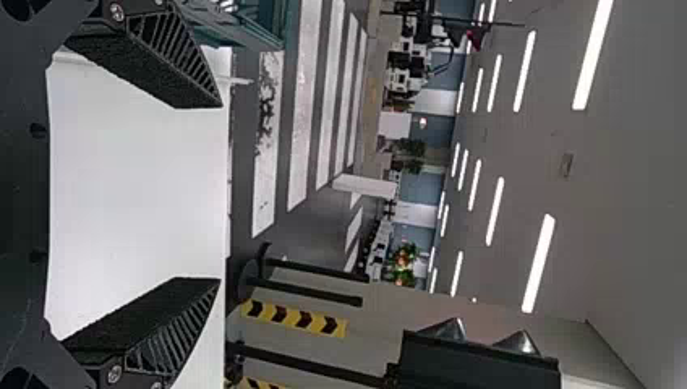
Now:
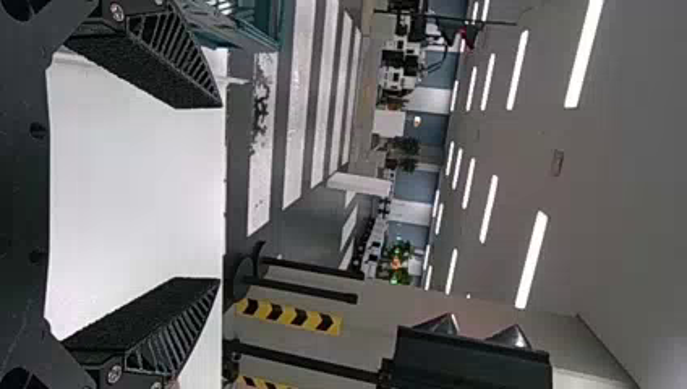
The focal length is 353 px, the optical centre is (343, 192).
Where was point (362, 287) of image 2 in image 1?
[367, 290]
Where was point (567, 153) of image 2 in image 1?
[577, 155]
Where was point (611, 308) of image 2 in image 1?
[621, 314]
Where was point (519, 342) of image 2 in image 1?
[526, 348]
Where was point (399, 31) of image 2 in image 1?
[405, 33]
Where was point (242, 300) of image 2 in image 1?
[246, 302]
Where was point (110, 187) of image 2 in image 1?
[110, 189]
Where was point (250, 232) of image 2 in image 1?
[255, 233]
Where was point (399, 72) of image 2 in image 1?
[405, 73]
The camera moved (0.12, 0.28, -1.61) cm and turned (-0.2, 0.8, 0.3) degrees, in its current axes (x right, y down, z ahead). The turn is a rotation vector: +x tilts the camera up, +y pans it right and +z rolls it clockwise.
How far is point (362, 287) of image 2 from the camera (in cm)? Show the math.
In image 1: (367, 290)
Lens distortion: small
With the camera's turn undone = (367, 290) rotated by (0.2, -0.8, -0.3) degrees = (363, 288)
Parallax in x = 363 - 362 = 1 px, too small to triangulate
Depth ≈ 310.8 cm
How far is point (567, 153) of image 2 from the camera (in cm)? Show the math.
In image 1: (577, 155)
Lens distortion: small
With the camera's turn undone = (577, 155) rotated by (0.2, -0.8, -0.3) degrees = (570, 153)
Parallax in x = 570 - 567 = 3 px, too small to triangulate
Depth ≈ 356.2 cm
